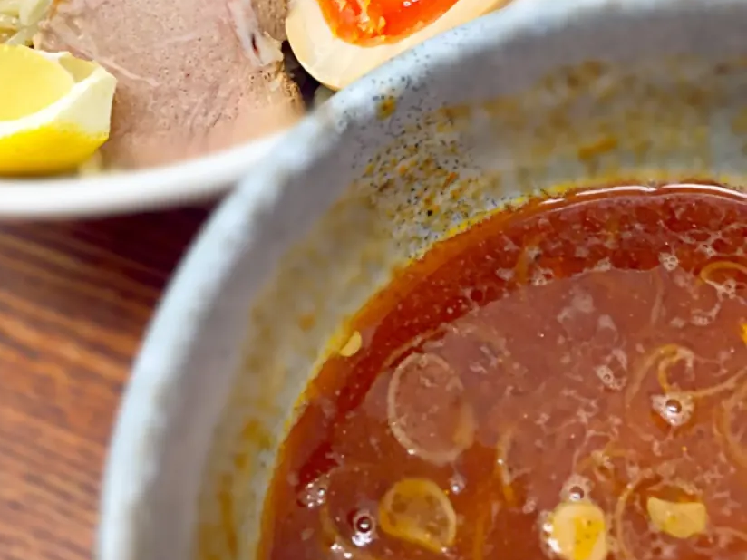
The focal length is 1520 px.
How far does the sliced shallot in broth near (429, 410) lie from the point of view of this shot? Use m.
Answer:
0.213 m
